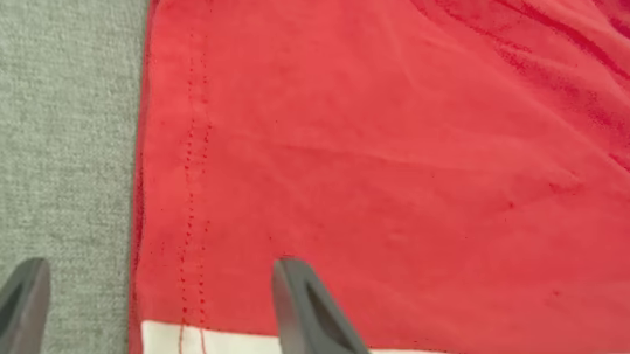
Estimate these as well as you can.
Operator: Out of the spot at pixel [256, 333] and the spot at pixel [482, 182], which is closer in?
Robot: spot at pixel [256, 333]
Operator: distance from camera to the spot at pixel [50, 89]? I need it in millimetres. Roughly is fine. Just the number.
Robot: 127
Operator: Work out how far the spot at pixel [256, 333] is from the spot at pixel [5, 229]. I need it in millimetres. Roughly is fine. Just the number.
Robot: 60
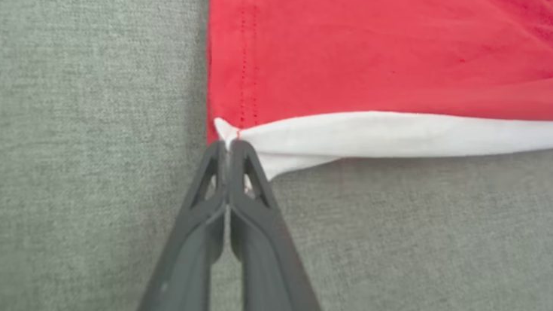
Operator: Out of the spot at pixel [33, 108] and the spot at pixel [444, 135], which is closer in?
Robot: spot at pixel [33, 108]
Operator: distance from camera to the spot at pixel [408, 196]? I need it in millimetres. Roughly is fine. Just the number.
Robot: 152
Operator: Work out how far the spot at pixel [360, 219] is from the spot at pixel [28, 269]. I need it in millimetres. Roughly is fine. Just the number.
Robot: 104
